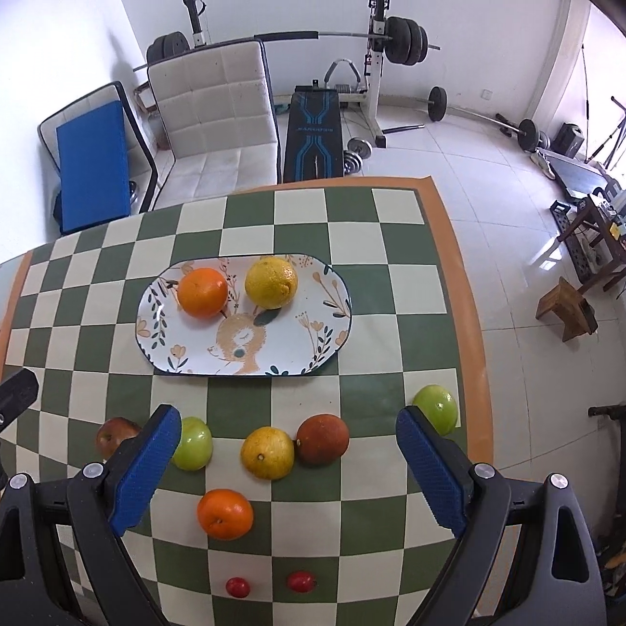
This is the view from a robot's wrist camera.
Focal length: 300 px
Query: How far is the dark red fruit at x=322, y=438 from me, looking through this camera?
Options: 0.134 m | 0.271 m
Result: 0.271 m
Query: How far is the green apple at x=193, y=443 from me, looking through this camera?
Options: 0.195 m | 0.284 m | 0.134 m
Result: 0.284 m
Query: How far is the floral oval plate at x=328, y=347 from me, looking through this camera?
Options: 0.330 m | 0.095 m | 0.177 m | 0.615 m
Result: 0.330 m
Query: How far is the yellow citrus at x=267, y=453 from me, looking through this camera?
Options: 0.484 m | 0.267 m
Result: 0.267 m
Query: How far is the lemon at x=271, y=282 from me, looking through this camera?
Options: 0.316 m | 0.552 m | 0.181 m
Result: 0.316 m
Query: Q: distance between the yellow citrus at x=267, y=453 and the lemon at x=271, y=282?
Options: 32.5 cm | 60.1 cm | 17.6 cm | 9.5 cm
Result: 17.6 cm
